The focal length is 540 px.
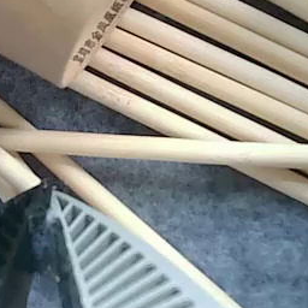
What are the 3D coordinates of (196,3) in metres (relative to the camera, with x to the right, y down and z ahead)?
(0.011, -0.038, 0.137)

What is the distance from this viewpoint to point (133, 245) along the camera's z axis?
0.103 metres

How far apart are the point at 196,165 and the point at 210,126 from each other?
1.0 cm

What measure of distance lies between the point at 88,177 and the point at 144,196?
15mm

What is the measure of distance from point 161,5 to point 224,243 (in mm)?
61

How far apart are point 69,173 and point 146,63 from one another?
0.034m

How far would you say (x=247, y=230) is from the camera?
140 millimetres

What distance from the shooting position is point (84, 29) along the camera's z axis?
90mm

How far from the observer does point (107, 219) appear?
112 millimetres

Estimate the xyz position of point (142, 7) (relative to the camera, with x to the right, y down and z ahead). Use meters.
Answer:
(-0.003, -0.038, 0.141)

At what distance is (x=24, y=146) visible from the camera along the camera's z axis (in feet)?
0.426

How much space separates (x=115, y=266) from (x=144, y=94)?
0.175 ft

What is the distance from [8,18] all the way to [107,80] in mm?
49

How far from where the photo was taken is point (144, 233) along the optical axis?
0.442 feet

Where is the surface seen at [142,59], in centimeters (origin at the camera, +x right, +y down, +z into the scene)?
(-0.3, -2.4, 13.6)

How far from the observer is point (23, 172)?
12.9cm

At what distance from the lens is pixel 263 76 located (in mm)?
138

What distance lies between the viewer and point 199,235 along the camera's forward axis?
139mm
